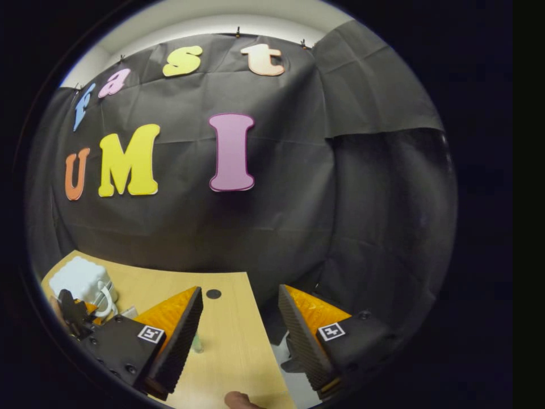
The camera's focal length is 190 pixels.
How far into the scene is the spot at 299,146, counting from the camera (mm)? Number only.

723

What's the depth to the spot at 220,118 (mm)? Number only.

586

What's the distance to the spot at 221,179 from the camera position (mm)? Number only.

618

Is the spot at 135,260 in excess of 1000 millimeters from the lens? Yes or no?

no

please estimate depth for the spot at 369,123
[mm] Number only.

548

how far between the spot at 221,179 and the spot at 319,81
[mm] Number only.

781

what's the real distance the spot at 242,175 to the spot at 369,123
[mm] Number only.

554

